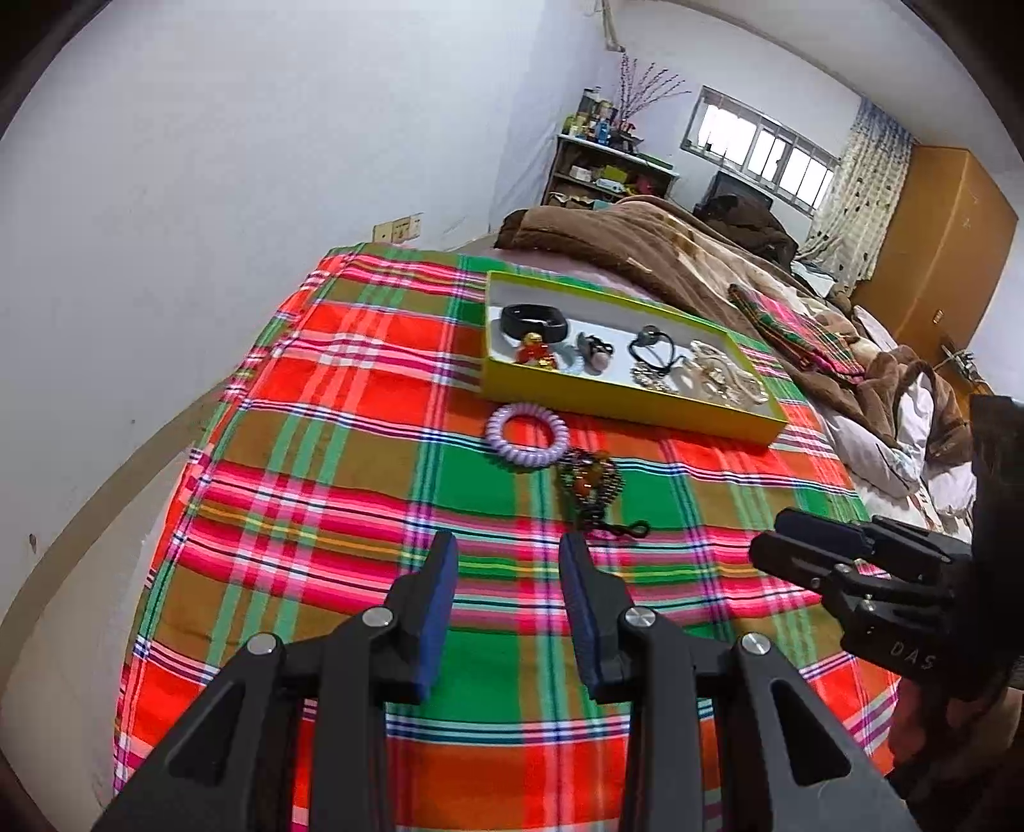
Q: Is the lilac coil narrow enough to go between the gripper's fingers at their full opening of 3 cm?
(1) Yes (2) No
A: 2
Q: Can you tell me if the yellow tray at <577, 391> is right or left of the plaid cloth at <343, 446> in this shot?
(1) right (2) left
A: 1
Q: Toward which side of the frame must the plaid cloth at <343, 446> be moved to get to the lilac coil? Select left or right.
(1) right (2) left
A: 1
